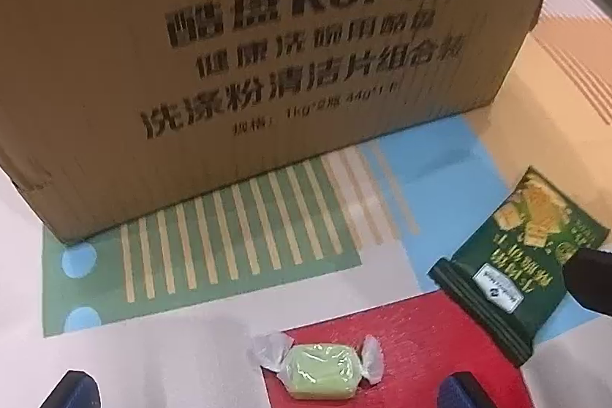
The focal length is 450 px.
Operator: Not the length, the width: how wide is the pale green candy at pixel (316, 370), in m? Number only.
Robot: 0.019
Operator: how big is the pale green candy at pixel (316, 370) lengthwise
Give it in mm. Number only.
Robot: 28
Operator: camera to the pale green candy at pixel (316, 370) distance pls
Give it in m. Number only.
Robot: 0.148
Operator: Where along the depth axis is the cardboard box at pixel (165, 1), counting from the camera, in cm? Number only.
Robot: 10.5
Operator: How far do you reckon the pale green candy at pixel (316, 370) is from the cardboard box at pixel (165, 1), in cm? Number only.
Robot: 12.4
